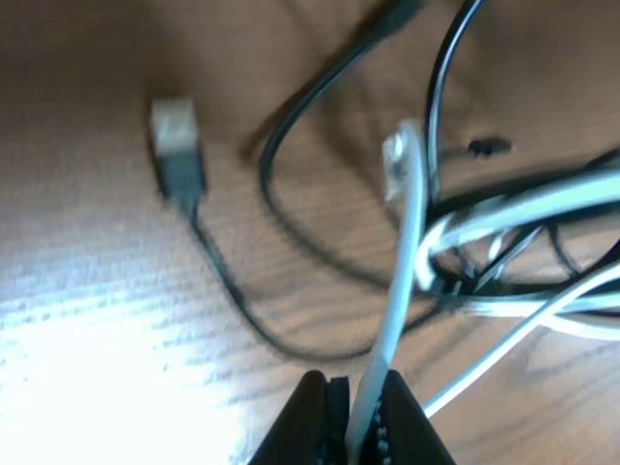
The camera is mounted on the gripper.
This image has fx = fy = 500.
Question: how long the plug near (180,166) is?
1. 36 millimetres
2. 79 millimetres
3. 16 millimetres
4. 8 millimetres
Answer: 1

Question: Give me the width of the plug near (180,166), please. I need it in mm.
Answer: 14 millimetres

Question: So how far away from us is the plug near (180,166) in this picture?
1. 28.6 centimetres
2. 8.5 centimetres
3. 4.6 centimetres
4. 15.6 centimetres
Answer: 4

